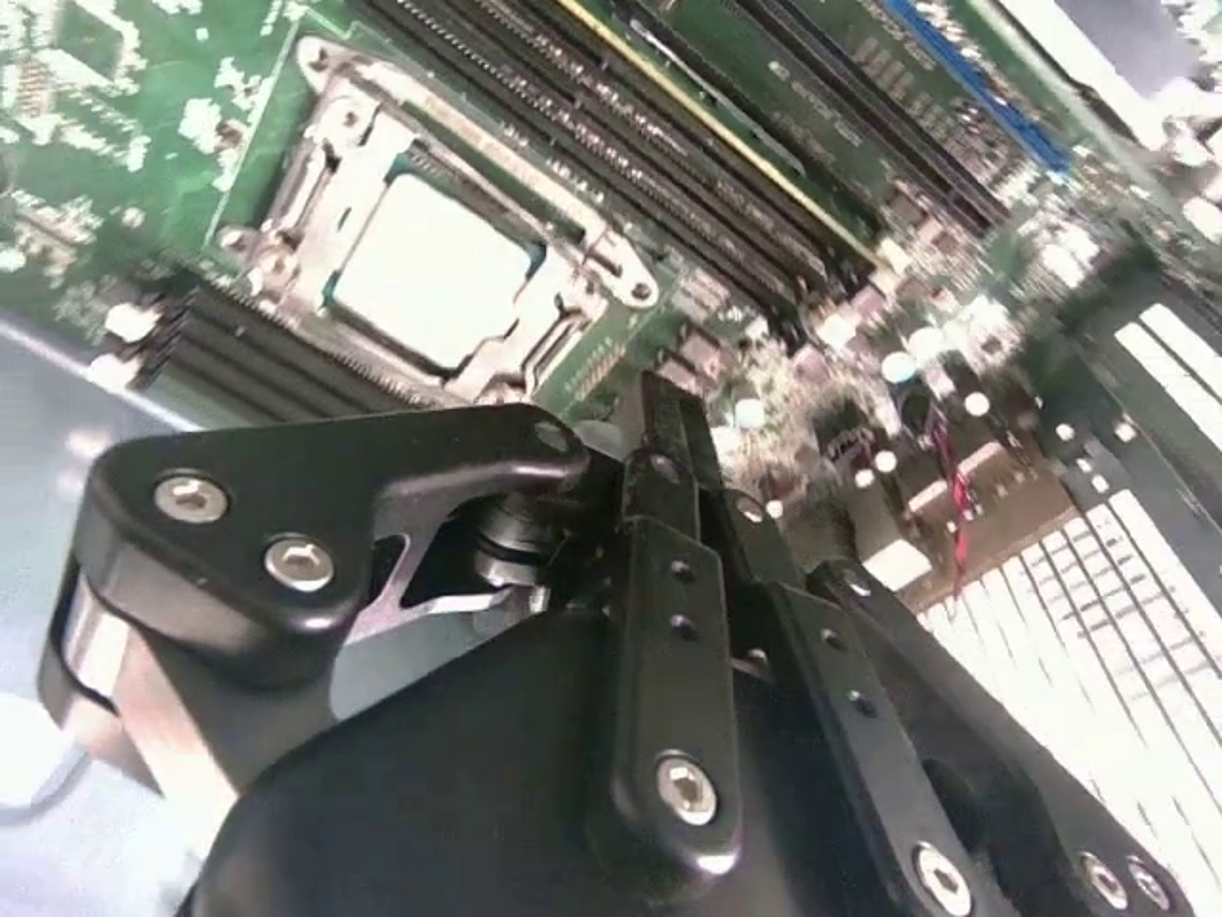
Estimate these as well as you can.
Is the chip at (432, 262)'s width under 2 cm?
no
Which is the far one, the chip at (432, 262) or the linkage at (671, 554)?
chip
